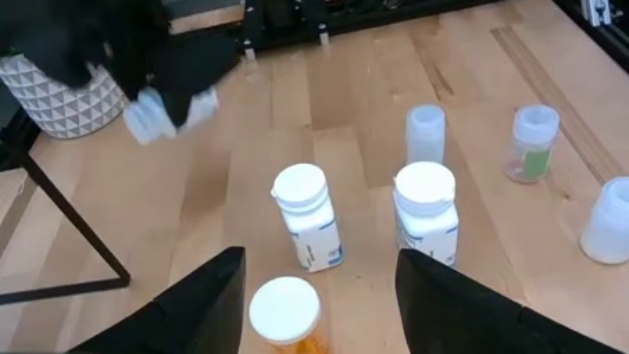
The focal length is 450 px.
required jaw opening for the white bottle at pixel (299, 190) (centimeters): 4
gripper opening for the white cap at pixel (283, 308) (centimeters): 5
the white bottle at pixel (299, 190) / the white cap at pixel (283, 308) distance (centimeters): 9
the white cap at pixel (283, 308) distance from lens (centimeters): 29
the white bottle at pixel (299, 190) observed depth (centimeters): 33
